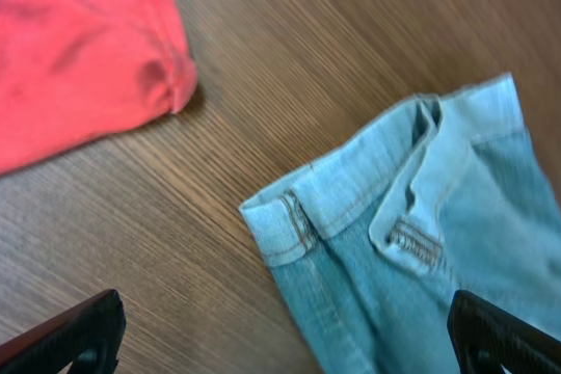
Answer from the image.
Q: Check the distance from my fingertips to the denim. No need to be exact.
A: 110 millimetres
